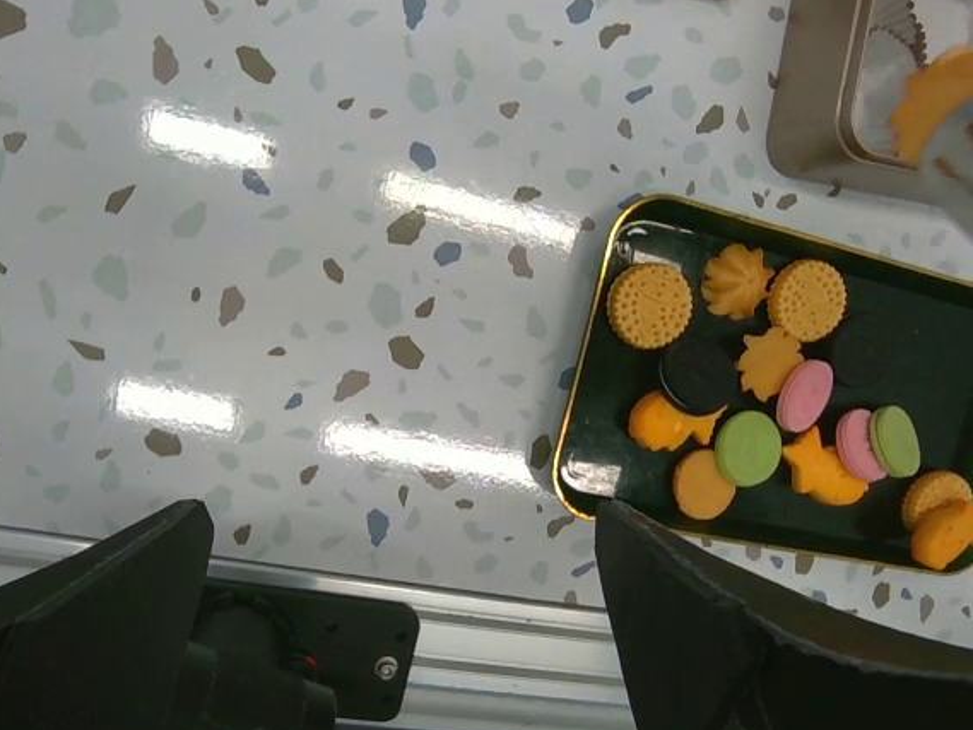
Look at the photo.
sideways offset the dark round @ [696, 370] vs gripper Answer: Right by 0.153 meters
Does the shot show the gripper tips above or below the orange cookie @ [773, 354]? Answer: Below
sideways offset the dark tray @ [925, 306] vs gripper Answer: Right by 0.319 meters
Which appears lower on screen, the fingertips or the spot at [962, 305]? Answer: The fingertips
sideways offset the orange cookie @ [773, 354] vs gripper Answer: Right by 0.205 meters
